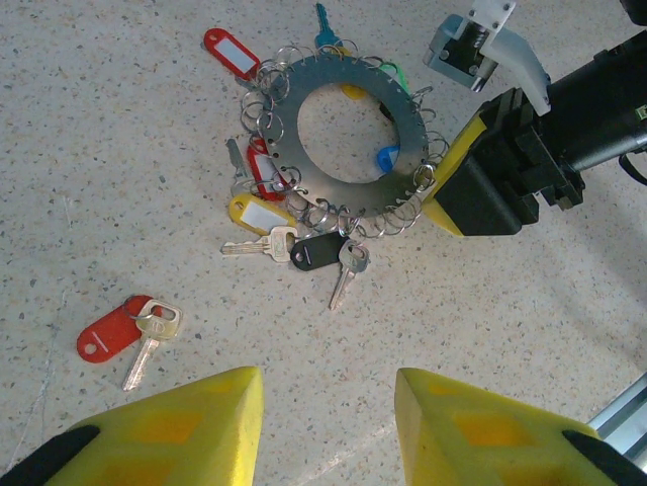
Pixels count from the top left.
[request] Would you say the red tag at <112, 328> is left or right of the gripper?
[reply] left
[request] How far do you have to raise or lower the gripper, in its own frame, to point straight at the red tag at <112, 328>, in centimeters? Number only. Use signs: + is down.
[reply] 7.5
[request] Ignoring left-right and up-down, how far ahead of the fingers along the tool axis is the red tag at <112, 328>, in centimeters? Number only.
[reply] 11.0
